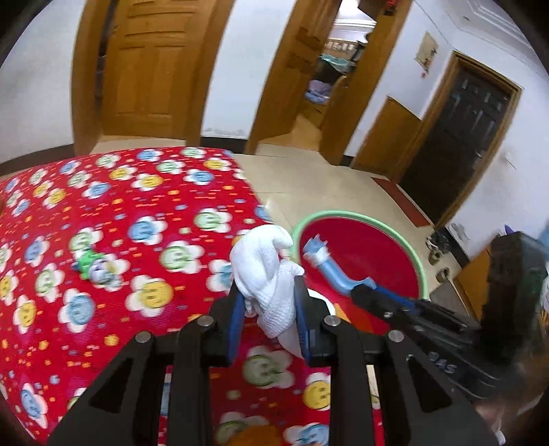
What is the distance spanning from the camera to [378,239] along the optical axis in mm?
364

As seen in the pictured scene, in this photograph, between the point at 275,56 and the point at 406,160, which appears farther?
the point at 406,160

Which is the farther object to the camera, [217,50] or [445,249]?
[445,249]

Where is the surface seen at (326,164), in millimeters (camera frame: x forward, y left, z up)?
(1925, -527, 605)

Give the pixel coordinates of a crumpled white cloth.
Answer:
(266,268)

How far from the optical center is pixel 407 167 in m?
2.18

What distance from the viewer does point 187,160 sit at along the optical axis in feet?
0.97

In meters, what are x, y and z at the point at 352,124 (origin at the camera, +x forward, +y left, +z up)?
(1.687, -0.748, 0.950)

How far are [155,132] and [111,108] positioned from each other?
476mm

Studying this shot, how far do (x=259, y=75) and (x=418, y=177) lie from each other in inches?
83.16

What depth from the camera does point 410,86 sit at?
1.42m

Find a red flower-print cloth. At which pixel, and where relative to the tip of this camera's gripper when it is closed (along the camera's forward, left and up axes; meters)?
[103,213], offset (0.050, 0.189, 0.051)

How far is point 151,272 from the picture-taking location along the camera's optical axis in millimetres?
160

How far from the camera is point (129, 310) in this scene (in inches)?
5.09

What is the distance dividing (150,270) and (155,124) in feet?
5.33

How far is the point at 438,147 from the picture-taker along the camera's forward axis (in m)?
1.73

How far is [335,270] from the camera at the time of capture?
0.563 ft

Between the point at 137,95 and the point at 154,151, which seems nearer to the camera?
the point at 154,151

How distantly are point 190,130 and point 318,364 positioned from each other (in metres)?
1.52
